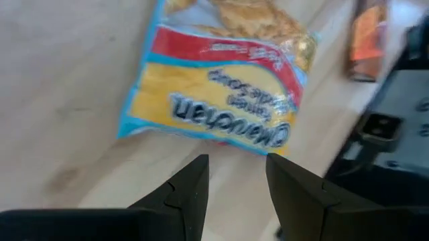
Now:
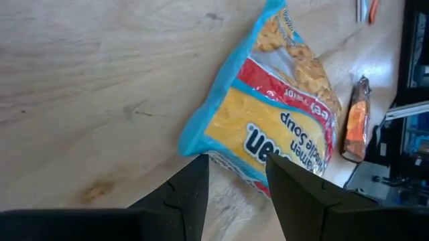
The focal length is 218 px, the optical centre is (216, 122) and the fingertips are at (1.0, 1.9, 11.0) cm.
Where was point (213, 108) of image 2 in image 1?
[133, 89]
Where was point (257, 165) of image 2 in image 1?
[193, 128]
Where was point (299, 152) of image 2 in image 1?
[241, 104]
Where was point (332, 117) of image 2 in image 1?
[285, 53]
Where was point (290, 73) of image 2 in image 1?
[218, 23]
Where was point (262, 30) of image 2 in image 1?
out of view
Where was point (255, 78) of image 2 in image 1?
[171, 45]
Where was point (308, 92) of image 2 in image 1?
[245, 37]
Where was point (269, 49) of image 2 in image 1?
[185, 5]
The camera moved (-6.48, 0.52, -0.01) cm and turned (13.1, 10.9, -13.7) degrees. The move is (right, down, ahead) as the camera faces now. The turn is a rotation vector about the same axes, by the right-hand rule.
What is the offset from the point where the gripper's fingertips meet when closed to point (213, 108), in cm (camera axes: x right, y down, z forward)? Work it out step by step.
Match in image 1: (133, 89)
Lens distortion: small
Without the rotation = (133, 89) rotated by (-13.1, -10.9, 13.7) degrees = (89, 113)
Shift in x = 89 - 213 = -124 px
Pixels from centre = 89 - 216 = -127 px
Depth = (focal length × move right - pixels from centre × move ahead) / shift = (218 × (-6.48) - (-127) × (-0.01)) / (-124) = (-1412.64 - 1.27) / (-124) = -1413.91 / (-124) = 11.4 cm
Right of the camera = (x - centre x) × depth / focal length = (213 - 216) × 11.4 / 218 = -0.2 cm
Down from the camera = (y - centre y) × depth / focal length = (108 - 122) × 11.4 / 218 = -0.7 cm
From the fingertips = (right, down, depth) - fingertips = (-0.2, -0.7, 11.4) - (1.0, 1.9, 11.0) = (-1.2, -2.6, 0.4) cm
Between the fingers? no
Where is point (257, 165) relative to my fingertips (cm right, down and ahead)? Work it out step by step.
Match in image 1: (193, 128)
Lens distortion: small
Without the rotation = (193, 128) rotated by (-13.1, -10.9, 13.7) degrees = (141, 169)
Shift in x = 141 - 257 = -116 px
Pixels from centre = 141 - 216 = -75 px
Depth = (focal length × move right - pixels from centre × move ahead) / shift = (218 × (-6.48) - (-75) × (-0.01)) / (-116) = (-1412.64 - 0.75) / (-116) = -1413.39 / (-116) = 12.2 cm
Right of the camera = (x - centre x) × depth / focal length = (257 - 216) × 12.2 / 218 = 2.3 cm
Down from the camera = (y - centre y) × depth / focal length = (165 - 122) × 12.2 / 218 = 2.4 cm
From the fingertips = (right, down, depth) - fingertips = (2.3, 2.4, 12.2) - (1.0, 1.9, 11.0) = (1.3, 0.5, 1.2) cm
Between the fingers? maybe
